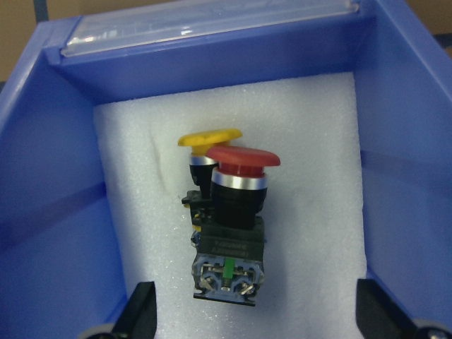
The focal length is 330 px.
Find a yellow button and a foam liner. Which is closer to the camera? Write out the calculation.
Yellow button: pixel (201, 141), depth: about 18.2 cm
Foam liner: pixel (300, 119), depth: about 21.2 cm
Compare the depths: 18.2 < 21.2
Closer: yellow button
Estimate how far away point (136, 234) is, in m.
0.226
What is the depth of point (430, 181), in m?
0.138
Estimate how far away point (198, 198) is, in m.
0.198
